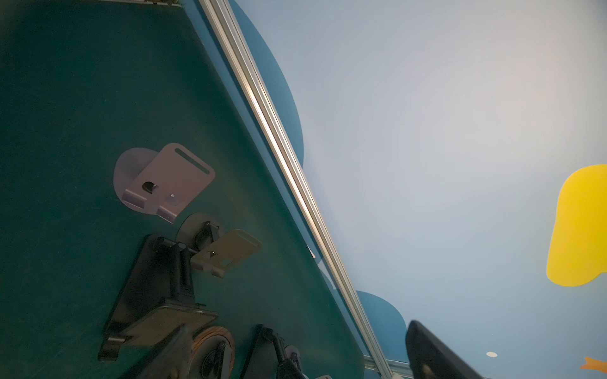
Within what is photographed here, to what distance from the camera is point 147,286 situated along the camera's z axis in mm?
260

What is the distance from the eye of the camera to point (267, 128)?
0.389 m

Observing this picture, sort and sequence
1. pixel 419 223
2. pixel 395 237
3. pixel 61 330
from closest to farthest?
1. pixel 61 330
2. pixel 419 223
3. pixel 395 237

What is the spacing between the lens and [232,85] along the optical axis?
417 mm

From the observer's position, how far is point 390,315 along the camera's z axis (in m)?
0.660

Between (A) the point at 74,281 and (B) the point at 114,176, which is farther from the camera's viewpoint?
(B) the point at 114,176

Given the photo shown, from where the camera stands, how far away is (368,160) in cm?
41.1

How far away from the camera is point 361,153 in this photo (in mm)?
409

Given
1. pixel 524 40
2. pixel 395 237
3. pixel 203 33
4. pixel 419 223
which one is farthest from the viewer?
pixel 395 237

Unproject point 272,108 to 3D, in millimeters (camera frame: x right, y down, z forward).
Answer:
(-47, -169, 381)

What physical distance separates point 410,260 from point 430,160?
242 mm

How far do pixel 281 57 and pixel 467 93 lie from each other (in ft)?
0.963

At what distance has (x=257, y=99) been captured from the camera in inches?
14.54

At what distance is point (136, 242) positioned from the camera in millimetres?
260

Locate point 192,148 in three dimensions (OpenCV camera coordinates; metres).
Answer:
(-0.172, -0.092, 0.340)

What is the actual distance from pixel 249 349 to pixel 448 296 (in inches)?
19.27

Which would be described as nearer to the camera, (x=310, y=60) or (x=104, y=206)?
(x=104, y=206)

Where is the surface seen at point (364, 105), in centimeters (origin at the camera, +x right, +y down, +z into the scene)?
(11.1, -16.6, 36.1)

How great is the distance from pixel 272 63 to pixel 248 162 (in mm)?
176

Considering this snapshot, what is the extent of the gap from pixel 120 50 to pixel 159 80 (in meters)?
0.047

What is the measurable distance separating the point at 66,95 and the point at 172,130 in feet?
0.352

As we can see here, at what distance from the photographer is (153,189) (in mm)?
234

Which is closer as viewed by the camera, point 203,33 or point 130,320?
point 130,320
